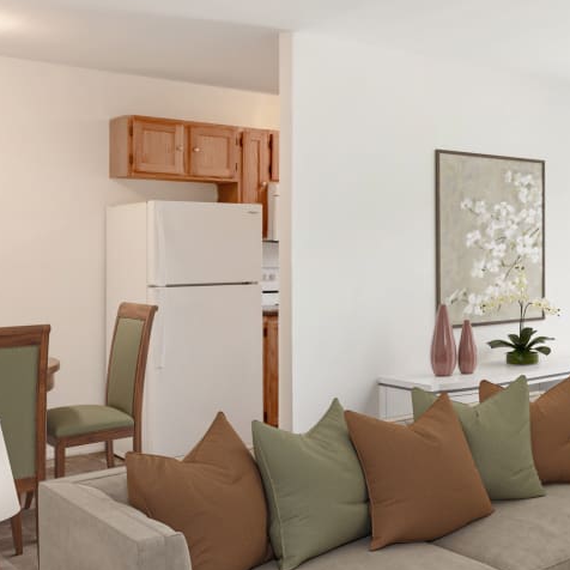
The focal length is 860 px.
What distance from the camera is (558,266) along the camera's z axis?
6074 millimetres

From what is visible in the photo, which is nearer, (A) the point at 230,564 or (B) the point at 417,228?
(A) the point at 230,564

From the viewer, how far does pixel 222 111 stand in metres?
6.46

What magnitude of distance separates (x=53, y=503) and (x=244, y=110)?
4.62 meters

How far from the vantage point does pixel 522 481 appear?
307 centimetres

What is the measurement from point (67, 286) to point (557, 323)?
342 cm

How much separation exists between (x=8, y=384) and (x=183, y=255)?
1866 mm

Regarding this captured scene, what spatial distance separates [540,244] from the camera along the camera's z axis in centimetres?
592

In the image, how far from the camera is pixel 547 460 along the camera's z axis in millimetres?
3246

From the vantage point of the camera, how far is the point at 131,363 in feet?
15.8

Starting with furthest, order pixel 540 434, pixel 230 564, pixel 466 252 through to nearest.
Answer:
pixel 466 252, pixel 540 434, pixel 230 564

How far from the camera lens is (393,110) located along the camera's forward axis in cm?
513

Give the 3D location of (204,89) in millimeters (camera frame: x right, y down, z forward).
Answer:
(-586, -1443, 6364)

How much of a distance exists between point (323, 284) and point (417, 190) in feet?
3.05

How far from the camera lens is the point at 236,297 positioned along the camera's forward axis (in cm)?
575

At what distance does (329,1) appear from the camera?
4091mm

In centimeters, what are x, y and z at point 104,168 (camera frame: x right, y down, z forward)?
(-121, -79, 593)

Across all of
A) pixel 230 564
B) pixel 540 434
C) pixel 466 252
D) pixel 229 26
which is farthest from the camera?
pixel 466 252

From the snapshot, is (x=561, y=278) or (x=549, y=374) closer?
(x=549, y=374)

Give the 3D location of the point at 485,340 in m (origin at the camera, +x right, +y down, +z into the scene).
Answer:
(1.35, 0.37, 5.67)

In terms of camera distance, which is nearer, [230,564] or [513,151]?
[230,564]

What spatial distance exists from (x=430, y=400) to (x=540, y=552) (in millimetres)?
728

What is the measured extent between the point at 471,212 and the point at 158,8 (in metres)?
2.40
